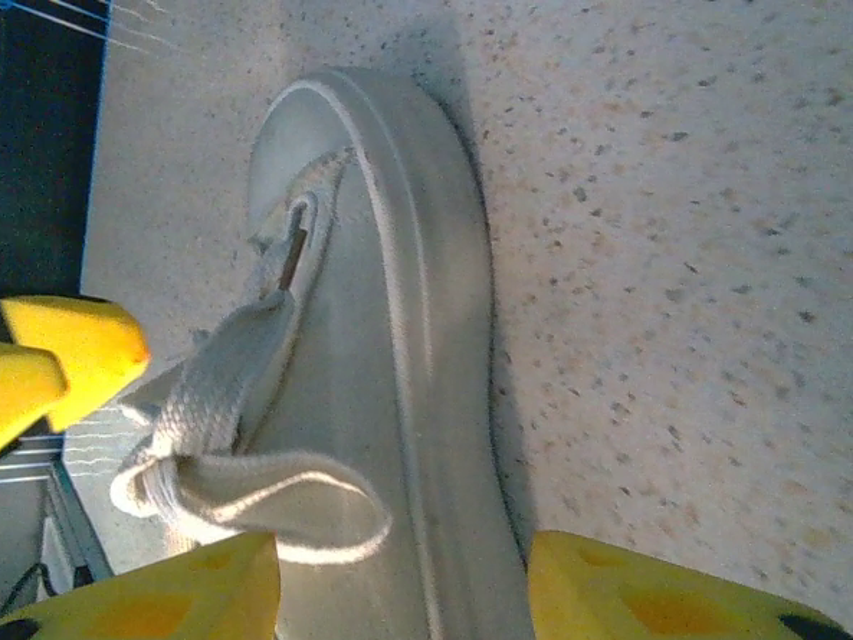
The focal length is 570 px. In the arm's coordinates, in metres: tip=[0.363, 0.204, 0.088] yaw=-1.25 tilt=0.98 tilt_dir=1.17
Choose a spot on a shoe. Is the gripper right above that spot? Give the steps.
Shoe: pixel (324, 424)
Going straight down, the gripper lands at: (626, 508)
Error right in the image ≈ -0.048 m
Error up in the image ≈ 0.022 m
Image right, in the arm's axes = (cos(yaw), sin(yaw)) = (cos(-1.25), sin(-1.25)) = (0.315, -0.949)
Image up, in the arm's axes = (-sin(yaw), cos(yaw)) = (0.949, 0.315)
Move = error right × image right + error up × image up = -0.048 × (0.315, -0.949) + 0.022 × (0.949, 0.315) = (0.006, 0.052) m
Target = tip + move = (0.363, 0.204) + (0.006, 0.052) = (0.369, 0.256) m
Distance to move = √(0.006² + 0.052²) = 0.052 m
Lined up (within 0.02 m)? 0.052 ≥ 0.02, so no
